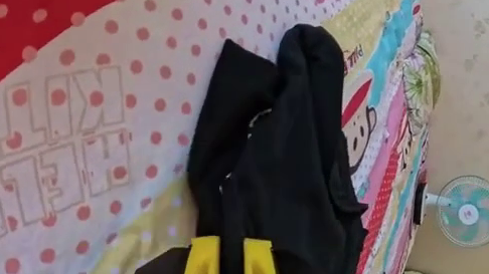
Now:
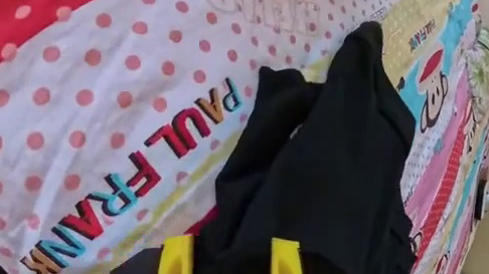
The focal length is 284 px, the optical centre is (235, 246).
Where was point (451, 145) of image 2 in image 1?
[380, 177]
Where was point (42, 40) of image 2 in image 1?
moved
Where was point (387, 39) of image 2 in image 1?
hidden
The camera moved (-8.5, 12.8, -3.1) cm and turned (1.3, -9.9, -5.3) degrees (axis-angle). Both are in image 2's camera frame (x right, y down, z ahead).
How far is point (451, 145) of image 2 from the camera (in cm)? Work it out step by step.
Match in image 1: (380, 177)
Lens distortion: too large to triangulate
Depth by eye ≈ 50.1 cm
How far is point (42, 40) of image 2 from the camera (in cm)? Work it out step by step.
Match in image 1: it moved, so can't triangulate
Depth by eye ≈ 8.0 cm
